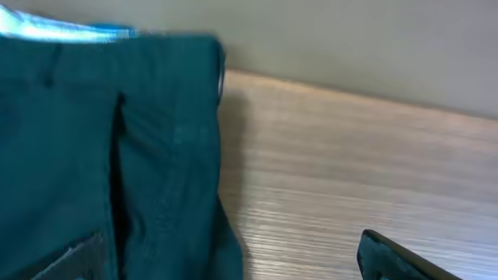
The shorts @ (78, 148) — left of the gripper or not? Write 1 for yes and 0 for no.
1
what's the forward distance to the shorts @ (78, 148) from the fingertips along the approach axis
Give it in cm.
7
